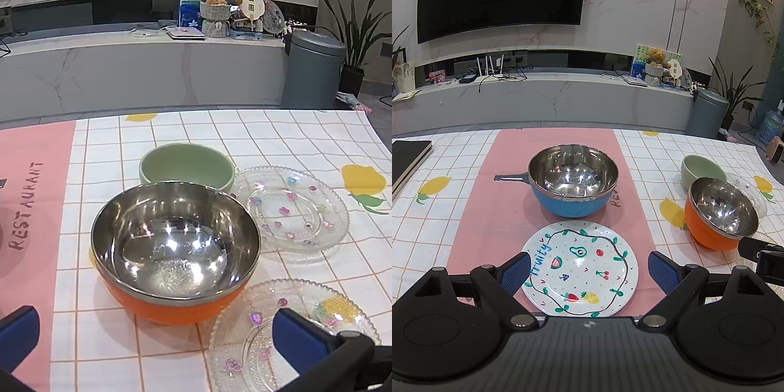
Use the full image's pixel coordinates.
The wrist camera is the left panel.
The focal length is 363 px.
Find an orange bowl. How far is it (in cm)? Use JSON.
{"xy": [175, 247], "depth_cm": 30.3}
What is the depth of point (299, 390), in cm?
6.5
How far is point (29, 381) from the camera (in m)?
0.250
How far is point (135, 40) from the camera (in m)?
1.413
